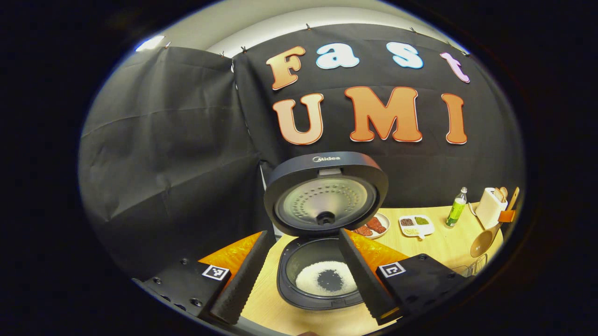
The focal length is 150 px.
1. Can you tell how far the divided dish at (x=417, y=225) is from the camera? Roughly is fine.
around 18 inches
2. Quick one: depth of the surface at (x=233, y=130)? Roughly is fine.
around 34 inches
3. Please report the distance between the lens and the surface at (x=423, y=204). Roughly is fine.
around 23 inches
4. What distance is there between the surface at (x=423, y=204) and the divided dish at (x=417, y=225)? Roughly is fine.
around 9 inches
5. Along the viewing direction, how far away is the surface at (x=238, y=272)? Roughly is fine.
around 3 inches
6. Which object has the greater depth, the surface at (x=364, y=81) or the surface at (x=226, y=110)?
the surface at (x=226, y=110)
